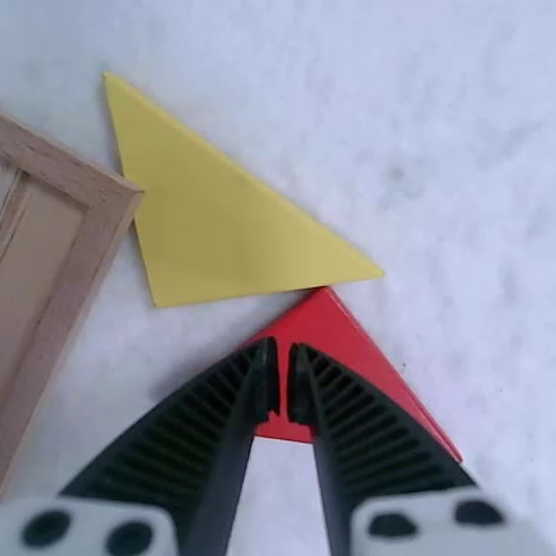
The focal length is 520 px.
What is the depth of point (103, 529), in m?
0.074
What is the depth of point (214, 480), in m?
0.090
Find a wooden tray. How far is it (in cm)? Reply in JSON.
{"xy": [23, 220], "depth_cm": 15.8}
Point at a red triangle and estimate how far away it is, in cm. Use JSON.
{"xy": [320, 323], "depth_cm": 15.6}
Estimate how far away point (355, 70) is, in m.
0.146
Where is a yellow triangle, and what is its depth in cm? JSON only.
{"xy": [219, 236], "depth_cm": 15.2}
